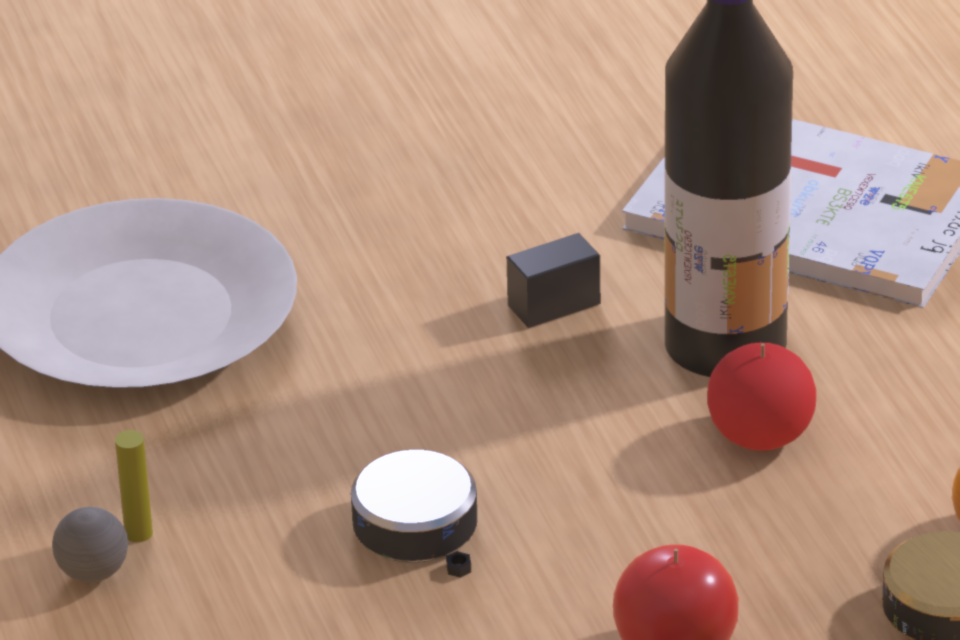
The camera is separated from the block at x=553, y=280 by 2.9 m.
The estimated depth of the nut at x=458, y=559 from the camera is 2.7 m.
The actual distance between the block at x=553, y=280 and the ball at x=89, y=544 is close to 0.4 m.
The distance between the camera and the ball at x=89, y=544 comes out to 2.7 m.
